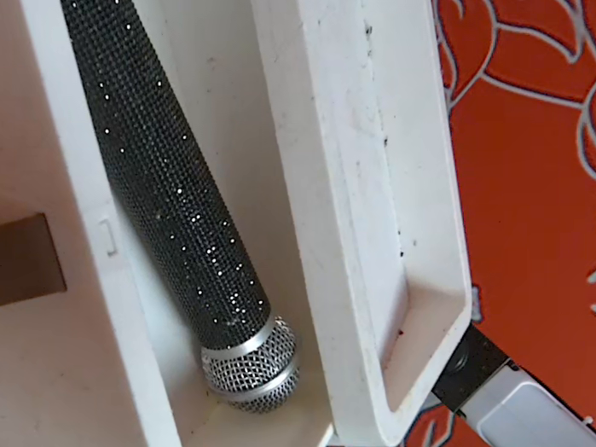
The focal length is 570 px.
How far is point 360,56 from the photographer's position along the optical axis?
39.4 cm

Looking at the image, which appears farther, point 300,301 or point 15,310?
point 300,301

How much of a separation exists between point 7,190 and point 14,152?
11 millimetres

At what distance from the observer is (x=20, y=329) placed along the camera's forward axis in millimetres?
151

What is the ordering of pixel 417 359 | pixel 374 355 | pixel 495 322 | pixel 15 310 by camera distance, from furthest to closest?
pixel 495 322 → pixel 417 359 → pixel 374 355 → pixel 15 310

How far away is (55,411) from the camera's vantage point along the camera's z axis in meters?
0.153

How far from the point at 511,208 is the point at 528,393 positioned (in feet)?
1.168

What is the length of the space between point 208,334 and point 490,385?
1.018 ft

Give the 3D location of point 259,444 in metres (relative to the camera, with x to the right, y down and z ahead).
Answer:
(-0.018, 0.094, 0.257)

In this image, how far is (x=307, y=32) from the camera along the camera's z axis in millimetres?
245

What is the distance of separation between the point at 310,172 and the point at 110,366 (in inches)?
5.20

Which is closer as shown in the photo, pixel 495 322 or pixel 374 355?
pixel 374 355

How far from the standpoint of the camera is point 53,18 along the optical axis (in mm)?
136

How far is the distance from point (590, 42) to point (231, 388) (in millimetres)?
700

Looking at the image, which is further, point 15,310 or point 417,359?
point 417,359

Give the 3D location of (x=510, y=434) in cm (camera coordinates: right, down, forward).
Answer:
(15.8, 15.6, 48.4)

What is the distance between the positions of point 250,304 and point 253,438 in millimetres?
59

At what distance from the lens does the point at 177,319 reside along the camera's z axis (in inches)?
10.69

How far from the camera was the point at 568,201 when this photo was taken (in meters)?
0.786

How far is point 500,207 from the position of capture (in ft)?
2.656

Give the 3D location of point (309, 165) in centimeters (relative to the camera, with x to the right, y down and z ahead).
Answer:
(0.2, -2.1, 25.1)

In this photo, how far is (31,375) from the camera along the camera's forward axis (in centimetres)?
15.3

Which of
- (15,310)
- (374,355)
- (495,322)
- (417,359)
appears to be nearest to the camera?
(15,310)
